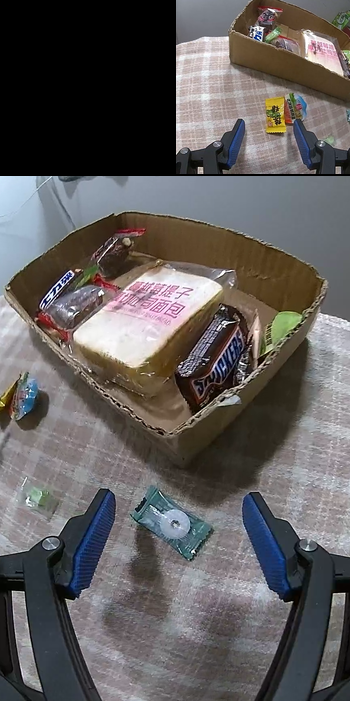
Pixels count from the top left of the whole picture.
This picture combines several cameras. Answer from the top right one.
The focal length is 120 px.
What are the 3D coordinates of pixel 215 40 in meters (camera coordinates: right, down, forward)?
(-0.091, -0.090, 0.198)

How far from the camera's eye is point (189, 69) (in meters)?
0.160

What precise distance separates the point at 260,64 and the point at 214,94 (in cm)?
7.8

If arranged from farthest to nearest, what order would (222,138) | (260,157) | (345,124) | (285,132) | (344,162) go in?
(345,124) > (285,132) > (260,157) > (222,138) > (344,162)

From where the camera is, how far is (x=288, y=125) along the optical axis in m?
0.157

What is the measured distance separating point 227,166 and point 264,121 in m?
0.094

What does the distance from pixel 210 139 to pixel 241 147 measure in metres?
0.041

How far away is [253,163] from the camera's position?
12.4cm

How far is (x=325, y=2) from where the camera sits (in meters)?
0.531

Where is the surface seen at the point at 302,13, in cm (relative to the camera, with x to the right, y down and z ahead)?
(9.0, -17.4, 22.3)

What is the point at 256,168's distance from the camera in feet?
0.397

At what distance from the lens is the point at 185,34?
0.531m

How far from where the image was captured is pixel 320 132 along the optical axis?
6.36 inches

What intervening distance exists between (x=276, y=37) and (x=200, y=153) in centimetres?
19.8

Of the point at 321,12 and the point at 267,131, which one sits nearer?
the point at 267,131

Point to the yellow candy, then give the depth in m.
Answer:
[274,115], 0.146 m

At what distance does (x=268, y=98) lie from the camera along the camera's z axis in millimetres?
170

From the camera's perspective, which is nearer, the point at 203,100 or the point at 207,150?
the point at 207,150
